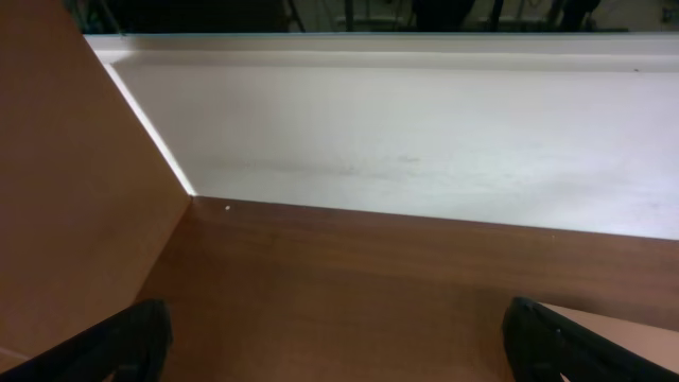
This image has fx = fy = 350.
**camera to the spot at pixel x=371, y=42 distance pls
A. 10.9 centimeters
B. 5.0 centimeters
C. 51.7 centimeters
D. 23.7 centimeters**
C

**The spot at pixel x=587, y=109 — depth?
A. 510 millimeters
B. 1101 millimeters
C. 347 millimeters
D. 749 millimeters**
A

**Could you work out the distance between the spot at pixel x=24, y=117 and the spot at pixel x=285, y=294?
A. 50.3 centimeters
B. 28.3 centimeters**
A

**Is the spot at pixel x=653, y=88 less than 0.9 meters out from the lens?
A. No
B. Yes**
B

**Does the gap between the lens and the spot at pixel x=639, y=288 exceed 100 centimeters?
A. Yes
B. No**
B

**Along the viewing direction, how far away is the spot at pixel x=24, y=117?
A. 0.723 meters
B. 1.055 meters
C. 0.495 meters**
C

